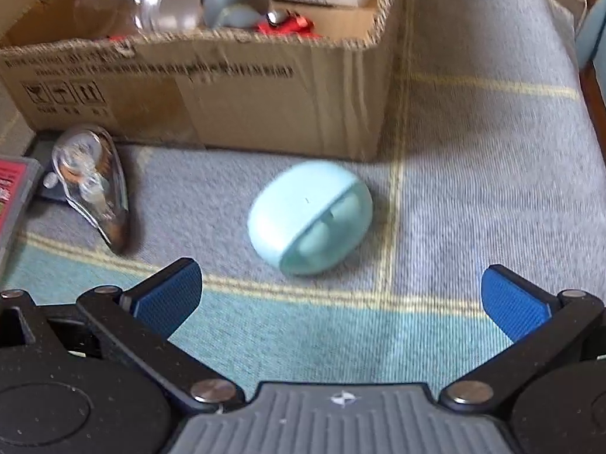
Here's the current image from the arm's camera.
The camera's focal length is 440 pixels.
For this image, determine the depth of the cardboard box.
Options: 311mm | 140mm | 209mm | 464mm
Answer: 209mm
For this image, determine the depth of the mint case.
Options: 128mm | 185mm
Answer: 185mm
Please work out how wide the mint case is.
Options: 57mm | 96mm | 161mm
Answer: 57mm
